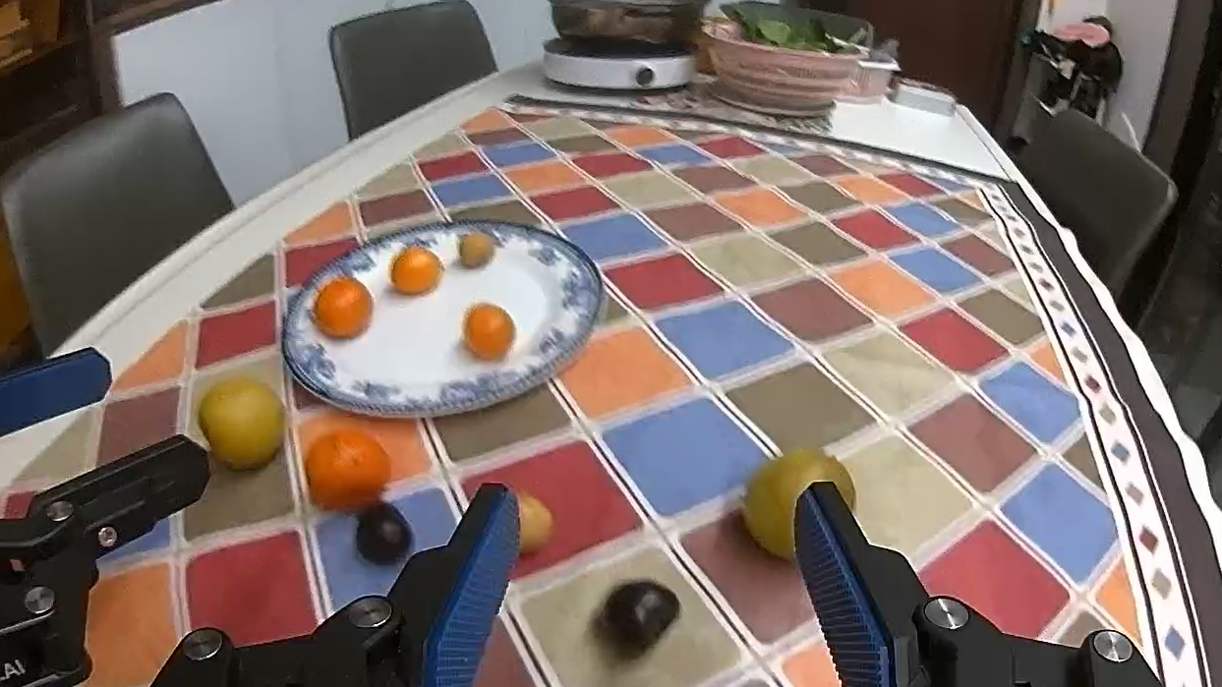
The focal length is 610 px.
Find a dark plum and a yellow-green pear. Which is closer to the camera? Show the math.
Dark plum: at (639, 617), depth ~ 20.5 cm
Yellow-green pear: at (777, 492), depth ~ 23.7 cm
Compare the depths: 20.5 < 23.7
Closer to the camera: dark plum
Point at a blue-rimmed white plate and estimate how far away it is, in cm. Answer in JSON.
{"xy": [551, 266], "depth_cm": 42.6}
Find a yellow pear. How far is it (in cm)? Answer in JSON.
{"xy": [241, 421], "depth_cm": 24.7}
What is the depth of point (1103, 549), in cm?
25.0
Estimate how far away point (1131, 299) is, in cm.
160.4
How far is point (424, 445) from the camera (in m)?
0.295
